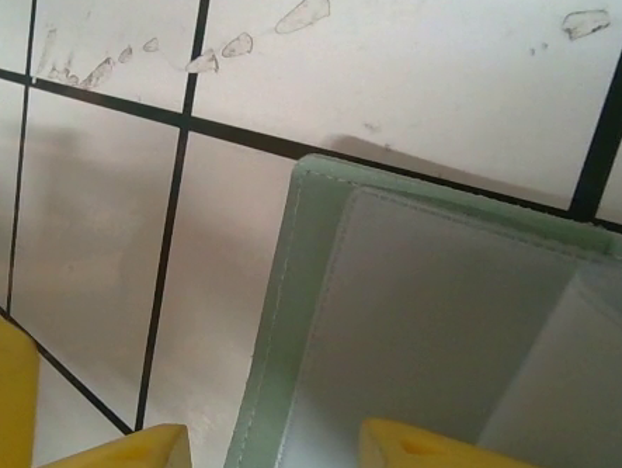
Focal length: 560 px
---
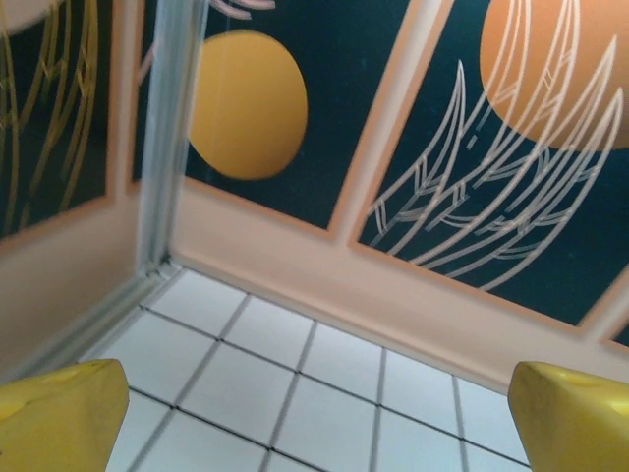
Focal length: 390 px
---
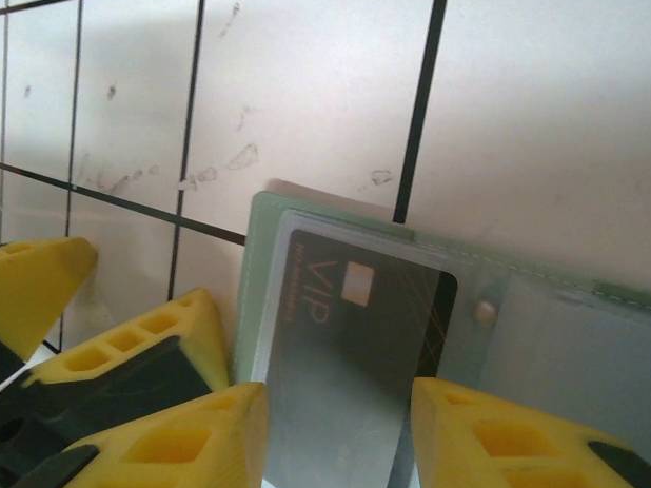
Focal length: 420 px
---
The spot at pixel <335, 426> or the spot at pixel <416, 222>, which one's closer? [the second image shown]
The spot at pixel <335, 426>.

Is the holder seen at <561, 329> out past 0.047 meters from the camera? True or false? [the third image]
True.

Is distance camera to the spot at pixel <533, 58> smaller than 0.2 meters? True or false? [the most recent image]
True.

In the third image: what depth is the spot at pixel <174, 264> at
0.179 meters.

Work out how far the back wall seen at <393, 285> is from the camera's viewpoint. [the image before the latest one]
0.536 meters.

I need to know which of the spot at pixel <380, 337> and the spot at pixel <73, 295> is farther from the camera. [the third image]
The spot at pixel <73, 295>.

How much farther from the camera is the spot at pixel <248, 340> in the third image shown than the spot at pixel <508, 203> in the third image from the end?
0.051 meters.

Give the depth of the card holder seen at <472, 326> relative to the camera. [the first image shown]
0.097 meters.

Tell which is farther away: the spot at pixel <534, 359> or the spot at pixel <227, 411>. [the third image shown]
The spot at pixel <534, 359>.

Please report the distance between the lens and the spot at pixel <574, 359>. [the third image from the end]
0.088 meters.

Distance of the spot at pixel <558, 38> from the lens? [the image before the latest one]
0.382 meters.

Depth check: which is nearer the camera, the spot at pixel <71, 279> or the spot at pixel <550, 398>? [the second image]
The spot at pixel <550, 398>.

